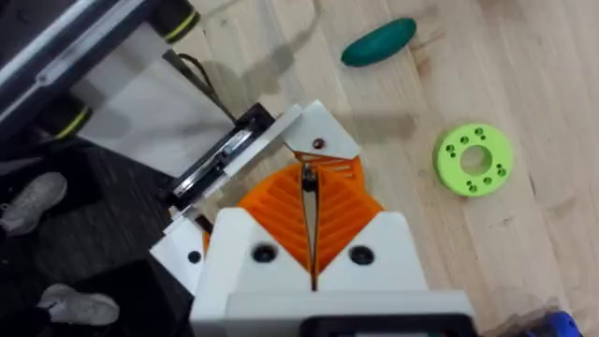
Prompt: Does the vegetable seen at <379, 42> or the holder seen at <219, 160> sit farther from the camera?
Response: the vegetable

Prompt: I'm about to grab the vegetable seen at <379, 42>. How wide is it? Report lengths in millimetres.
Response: 36 millimetres

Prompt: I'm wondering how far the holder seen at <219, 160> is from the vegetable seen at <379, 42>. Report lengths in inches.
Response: 9.6 inches

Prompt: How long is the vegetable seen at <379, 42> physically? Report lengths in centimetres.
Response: 9.1 centimetres

